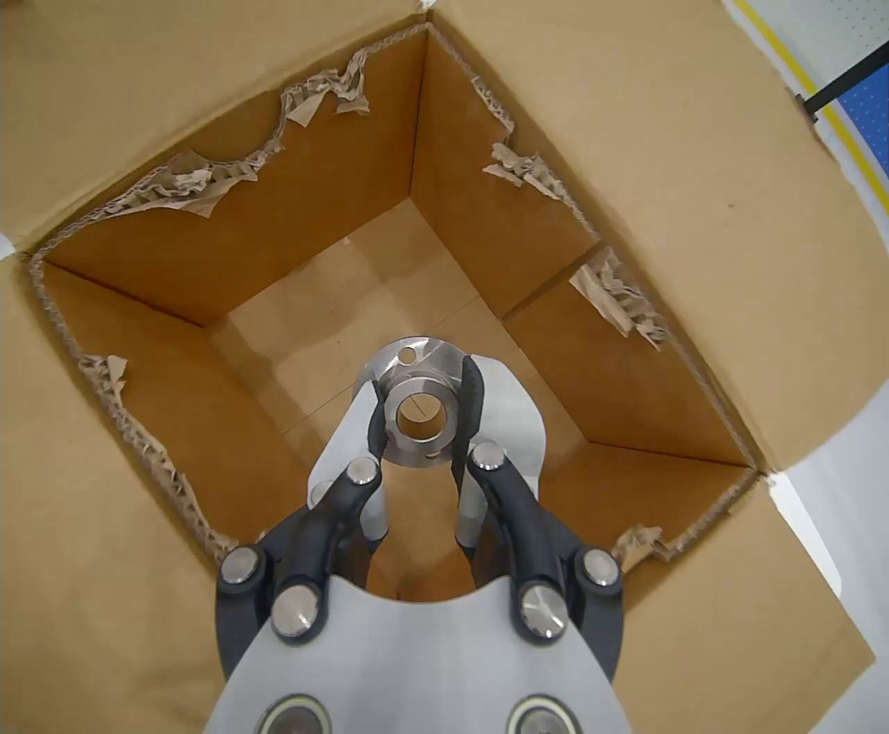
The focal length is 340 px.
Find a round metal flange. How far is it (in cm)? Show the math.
Position in the image: (414, 365)
Edge pixels: (399, 464), (414, 336)
Apparent span = √((414 - 399)² + (464 - 336)²) = 129 px
True span ≈ 4.8 cm
Depth = focal length · true span / apparent span = 340 · 4.8 / 129 = 12.7 cm
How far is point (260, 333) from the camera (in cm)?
29.2
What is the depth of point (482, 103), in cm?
17.4
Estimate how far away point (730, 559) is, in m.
0.16
